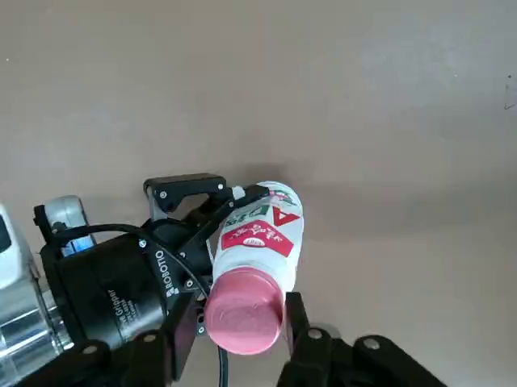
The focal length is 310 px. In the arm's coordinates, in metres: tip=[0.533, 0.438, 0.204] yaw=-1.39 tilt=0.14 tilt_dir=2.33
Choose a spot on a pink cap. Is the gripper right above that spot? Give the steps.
Pink cap: pixel (241, 311)
Spot straight below the gripper: (242, 304)
Gap right in the picture ≈ 0.001 m
Gap up in the picture ≈ 0.000 m
Picture right, in the arm's axes = (cos(yaw), sin(yaw)) = (cos(-1.39), sin(-1.39)) = (0.180, -0.984)
Picture up, in the arm's axes = (-sin(yaw), cos(yaw)) = (0.984, 0.180)
Move = gap right × picture right + gap up × picture up = 0.001 × (0.180, -0.984) + 0.000 × (0.984, 0.180) = (0.000, -0.001) m
Goal = tip + move = (0.533, 0.438) + (0.000, -0.001) = (0.533, 0.437) m
Length of the move = √(0.000² + (-0.001)²) = 0.001 m
Lined up (within 0.02 m)? 0.001 < 0.02, so yes
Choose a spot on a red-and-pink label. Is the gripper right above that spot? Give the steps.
Red-and-pink label: pixel (263, 228)
Spot straight below the gripper: (242, 304)
Gap right in the picture ≈ 0.005 m
Gap up in the picture ≈ 0.022 m
Picture right, in the arm's axes = (cos(yaw), sin(yaw)) = (cos(-1.39), sin(-1.39)) = (0.180, -0.984)
Picture up, in the arm's axes = (-sin(yaw), cos(yaw)) = (0.984, 0.180)
Move = gap right × picture right + gap up × picture up = 0.005 × (0.180, -0.984) + 0.022 × (0.984, 0.180) = (0.023, -0.001) m
Goal = tip + move = (0.533, 0.438) + (0.023, -0.001) = (0.556, 0.437) m
Length of the move = √(0.023² + (-0.001)²) = 0.023 m
Lined up (within 0.02 m)? 0.023 ≥ 0.02, so no
